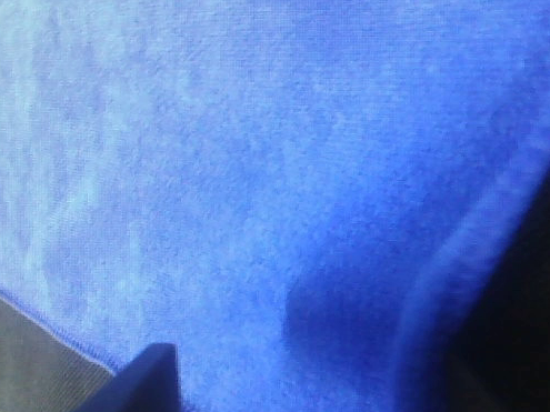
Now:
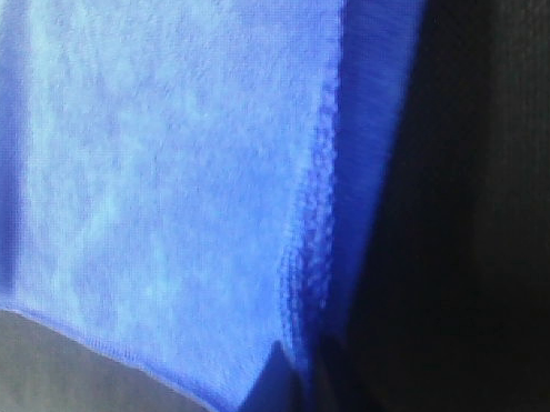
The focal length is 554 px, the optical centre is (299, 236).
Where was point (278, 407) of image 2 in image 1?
on the gripper
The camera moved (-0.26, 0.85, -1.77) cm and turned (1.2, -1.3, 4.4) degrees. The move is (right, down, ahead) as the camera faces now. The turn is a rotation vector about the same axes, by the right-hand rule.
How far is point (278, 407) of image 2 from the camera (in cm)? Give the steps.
Match in image 1: it moves with the camera, so can't triangulate
Estimated depth ≈ 8.8 cm
